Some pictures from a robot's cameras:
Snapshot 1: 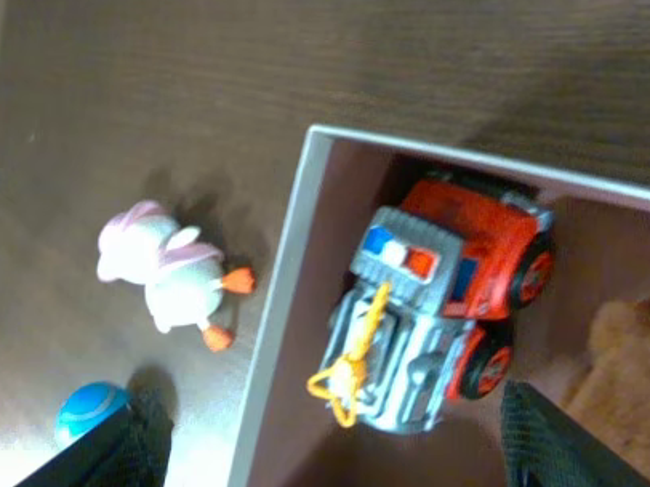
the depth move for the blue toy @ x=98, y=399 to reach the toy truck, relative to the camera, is closer
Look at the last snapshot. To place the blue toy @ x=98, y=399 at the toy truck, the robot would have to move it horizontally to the right in the image.
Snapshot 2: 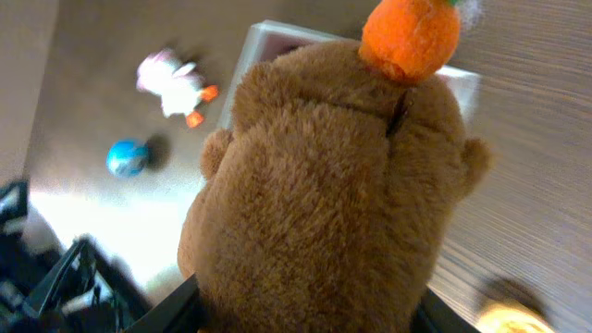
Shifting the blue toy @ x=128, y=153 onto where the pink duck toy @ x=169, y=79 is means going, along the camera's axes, 79 mm right, 108 mm up and 32 mm back.
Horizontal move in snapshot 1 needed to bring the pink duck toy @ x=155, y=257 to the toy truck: right.
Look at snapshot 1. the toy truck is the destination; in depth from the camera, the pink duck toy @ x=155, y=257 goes closer
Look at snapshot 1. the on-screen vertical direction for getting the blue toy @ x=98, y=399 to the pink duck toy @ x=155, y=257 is up
